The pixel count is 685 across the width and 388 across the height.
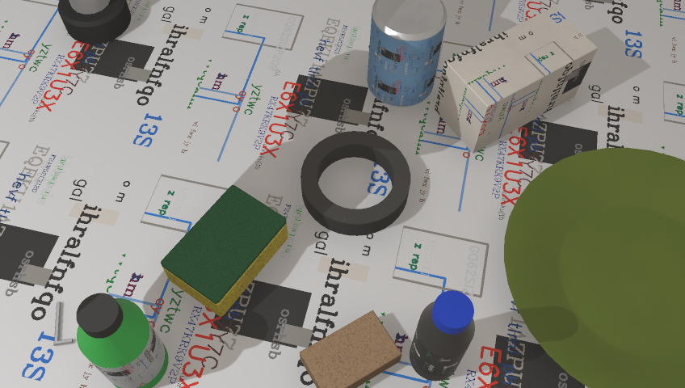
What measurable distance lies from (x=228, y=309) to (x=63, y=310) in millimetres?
149

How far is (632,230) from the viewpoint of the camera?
2.186ft

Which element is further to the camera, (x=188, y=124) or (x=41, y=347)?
(x=188, y=124)

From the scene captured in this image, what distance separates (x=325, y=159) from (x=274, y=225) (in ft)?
0.325

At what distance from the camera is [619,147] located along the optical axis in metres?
0.722

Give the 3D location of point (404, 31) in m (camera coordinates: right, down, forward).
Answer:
(0.059, -0.156, 0.654)

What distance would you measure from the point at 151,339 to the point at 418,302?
239 millimetres

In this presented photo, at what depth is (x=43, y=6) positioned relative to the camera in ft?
2.678

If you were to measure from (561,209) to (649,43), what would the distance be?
0.272m

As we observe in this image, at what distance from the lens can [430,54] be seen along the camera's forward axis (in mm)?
681

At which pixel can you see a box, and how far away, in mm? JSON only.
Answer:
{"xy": [513, 78], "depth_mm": 665}

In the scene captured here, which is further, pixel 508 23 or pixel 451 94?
pixel 508 23

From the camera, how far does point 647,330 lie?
614mm

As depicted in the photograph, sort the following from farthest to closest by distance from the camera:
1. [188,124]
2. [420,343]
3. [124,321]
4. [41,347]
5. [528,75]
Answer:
[188,124]
[528,75]
[41,347]
[420,343]
[124,321]

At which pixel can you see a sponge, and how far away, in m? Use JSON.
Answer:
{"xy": [225, 250], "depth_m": 0.612}

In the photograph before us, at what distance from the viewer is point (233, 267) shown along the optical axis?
60.3 centimetres

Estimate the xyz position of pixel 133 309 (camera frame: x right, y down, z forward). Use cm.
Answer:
(-16.0, 8.9, 52.3)

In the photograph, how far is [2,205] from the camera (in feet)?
2.214

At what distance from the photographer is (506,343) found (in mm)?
610
